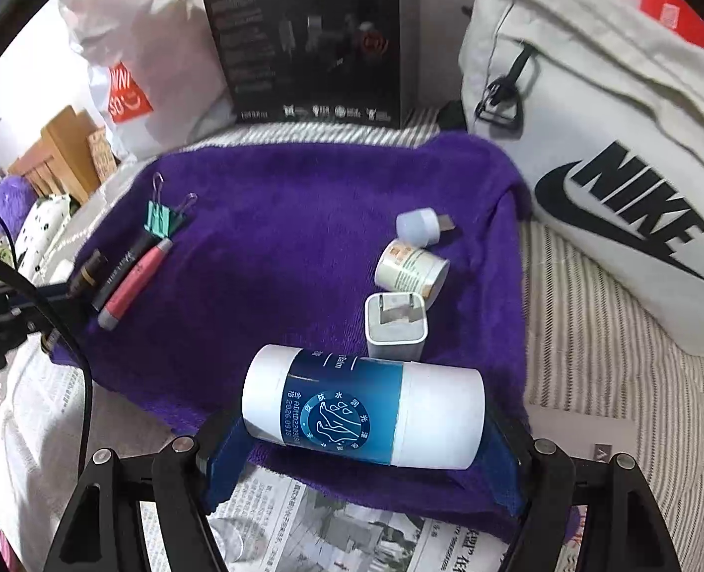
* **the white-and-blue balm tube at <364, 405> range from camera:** 8 centimeters
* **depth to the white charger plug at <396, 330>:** 13 centimeters
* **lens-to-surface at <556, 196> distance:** 16 centimeters
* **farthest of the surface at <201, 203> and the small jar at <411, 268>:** the surface at <201, 203>
